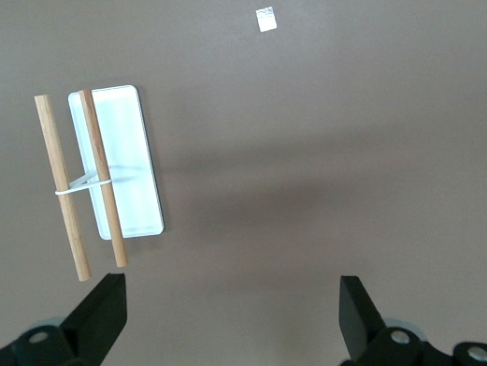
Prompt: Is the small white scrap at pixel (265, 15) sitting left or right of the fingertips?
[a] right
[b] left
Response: [a] right

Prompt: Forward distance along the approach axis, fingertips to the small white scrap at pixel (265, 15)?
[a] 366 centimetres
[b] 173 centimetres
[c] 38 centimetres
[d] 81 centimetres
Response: [c] 38 centimetres

